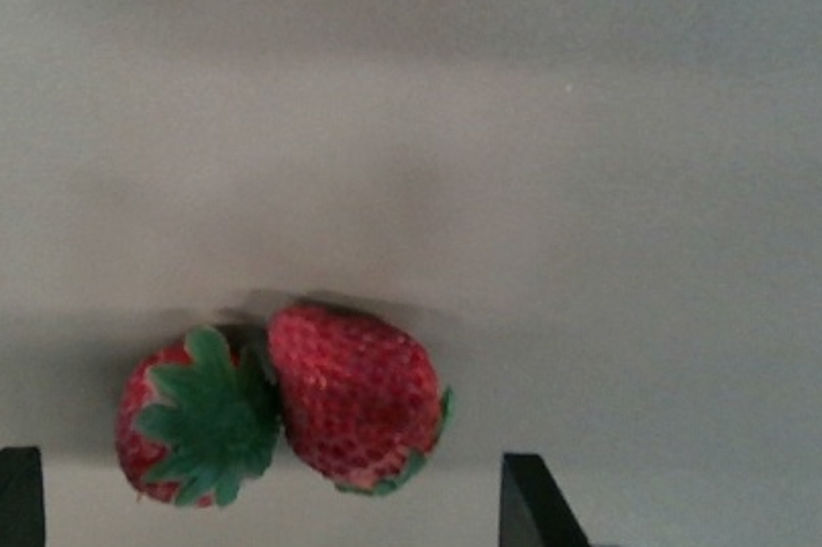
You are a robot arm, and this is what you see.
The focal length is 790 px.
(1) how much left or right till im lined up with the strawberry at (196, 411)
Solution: Left 0.015m
